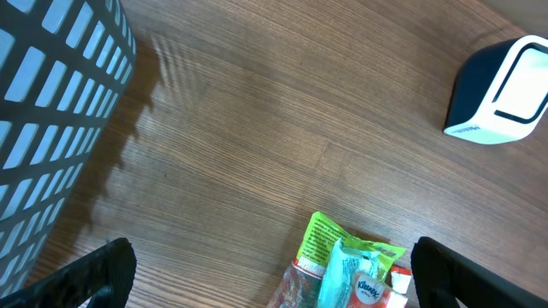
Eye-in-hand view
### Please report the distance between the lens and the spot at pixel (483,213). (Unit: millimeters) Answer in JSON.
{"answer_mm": 410}

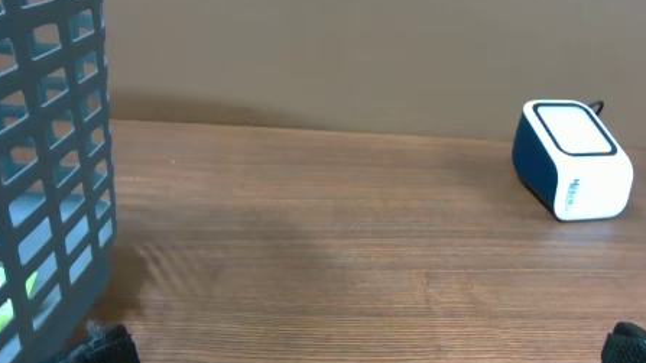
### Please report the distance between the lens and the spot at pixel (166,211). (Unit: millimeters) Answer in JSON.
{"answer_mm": 454}

